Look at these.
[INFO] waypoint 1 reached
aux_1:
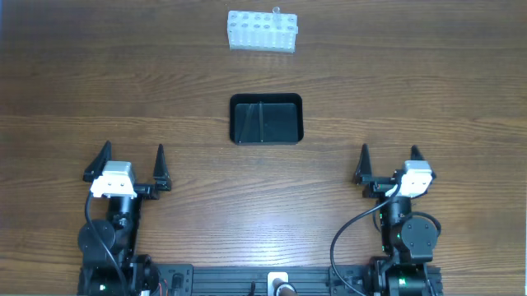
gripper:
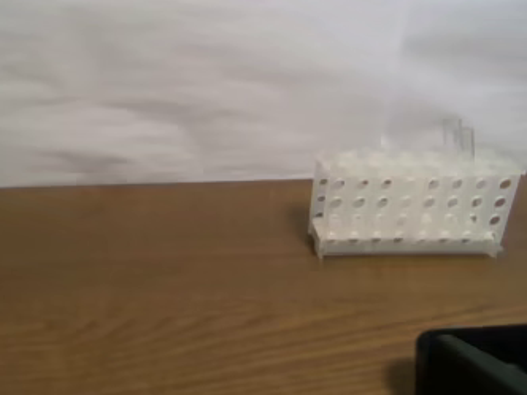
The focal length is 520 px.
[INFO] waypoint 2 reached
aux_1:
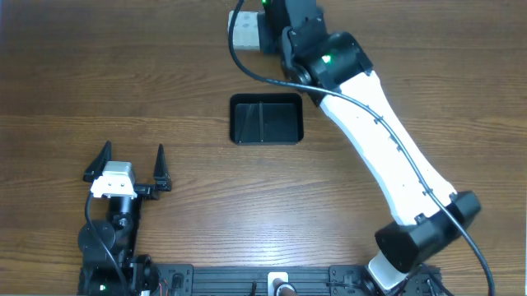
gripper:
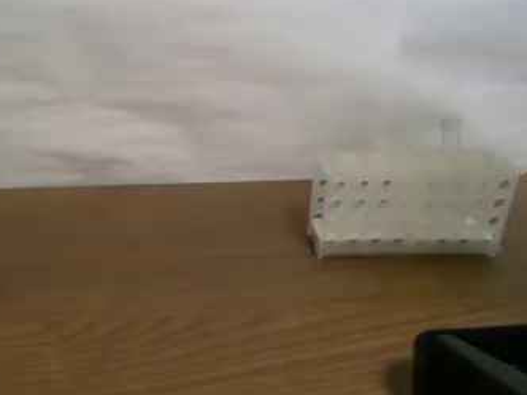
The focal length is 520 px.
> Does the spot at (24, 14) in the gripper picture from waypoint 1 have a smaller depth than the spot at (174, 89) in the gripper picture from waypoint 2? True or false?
true
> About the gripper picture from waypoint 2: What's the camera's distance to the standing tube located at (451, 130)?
approximately 704 mm
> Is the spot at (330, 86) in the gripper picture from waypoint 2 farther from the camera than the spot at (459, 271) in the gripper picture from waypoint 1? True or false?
true
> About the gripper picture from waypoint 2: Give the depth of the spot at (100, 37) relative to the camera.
approximately 556 mm
